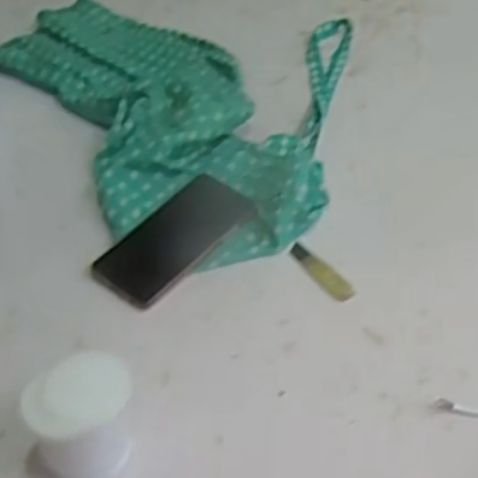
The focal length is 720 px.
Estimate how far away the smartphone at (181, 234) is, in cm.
69.3
